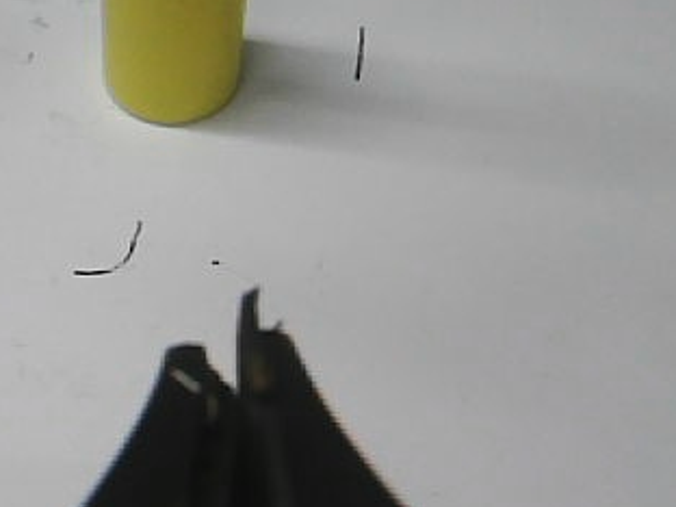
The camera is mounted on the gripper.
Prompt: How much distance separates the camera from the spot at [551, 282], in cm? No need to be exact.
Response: ~45 cm

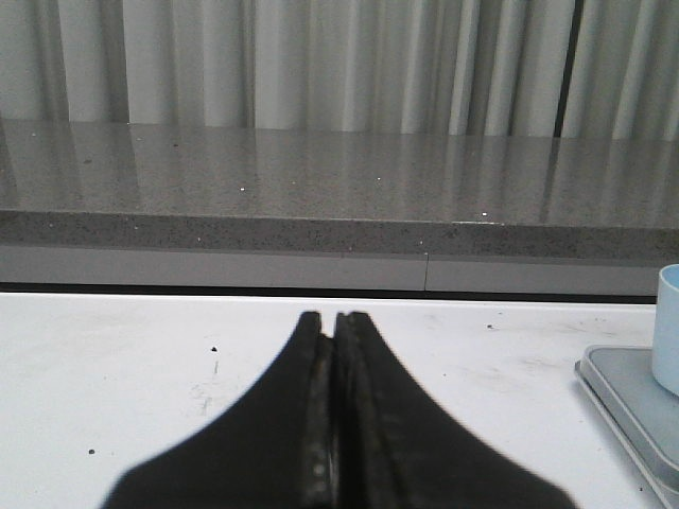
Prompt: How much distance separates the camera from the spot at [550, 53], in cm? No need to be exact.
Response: ~100 cm

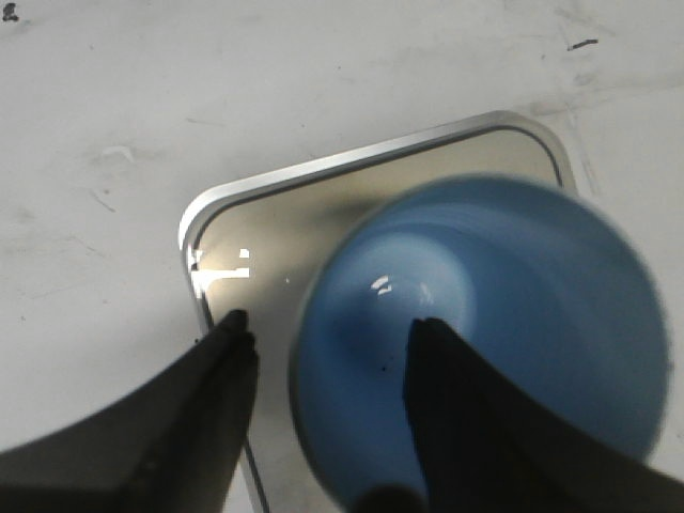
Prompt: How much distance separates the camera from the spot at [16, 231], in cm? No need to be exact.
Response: ~20 cm

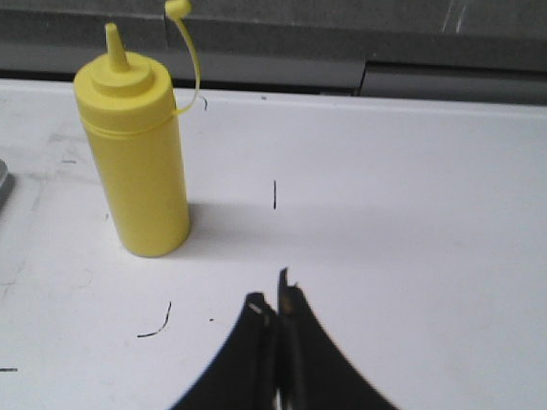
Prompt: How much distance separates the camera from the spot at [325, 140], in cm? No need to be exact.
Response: ~52 cm

